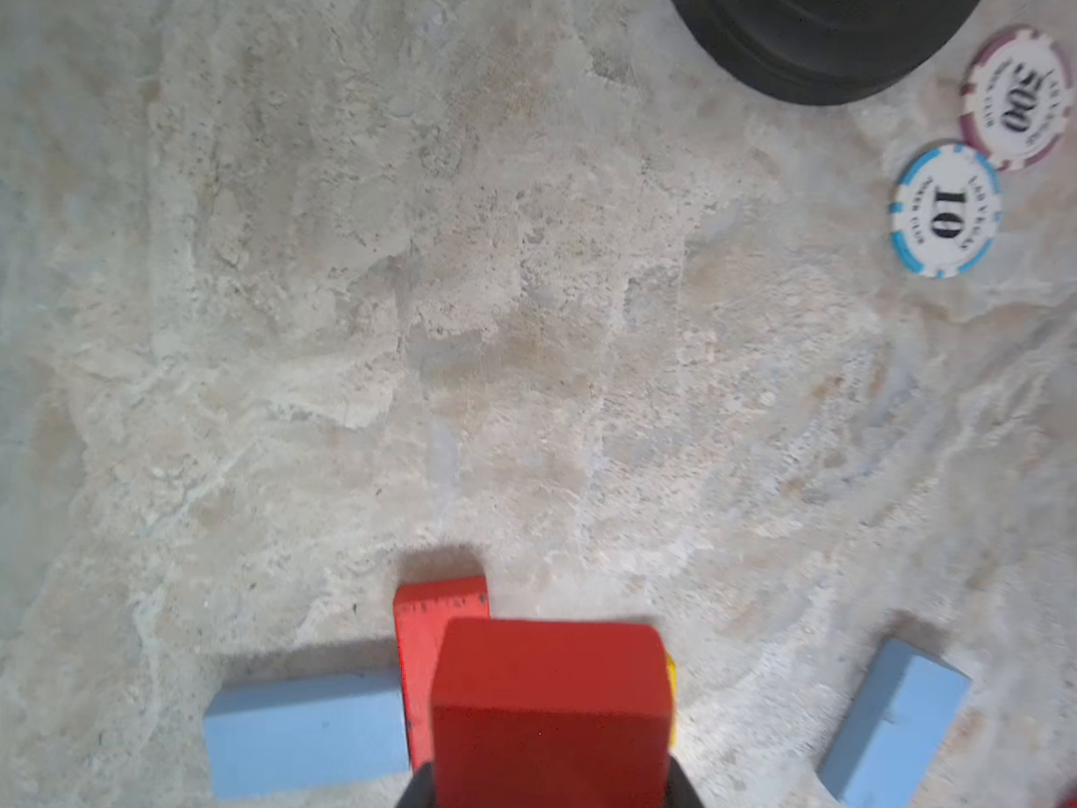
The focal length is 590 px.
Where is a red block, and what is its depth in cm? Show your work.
Pixel: (553, 702)
Opposite edges: (435, 782), (664, 782)
Apparent size = 664 - 435 = 229 px
True size ≈ 2.9 cm
Depth = focal length · true size / apparent size = 590 · 2.9 / 229 = 7.5 cm
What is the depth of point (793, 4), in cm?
16.6
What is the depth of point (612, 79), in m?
0.171
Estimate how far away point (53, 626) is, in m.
0.177
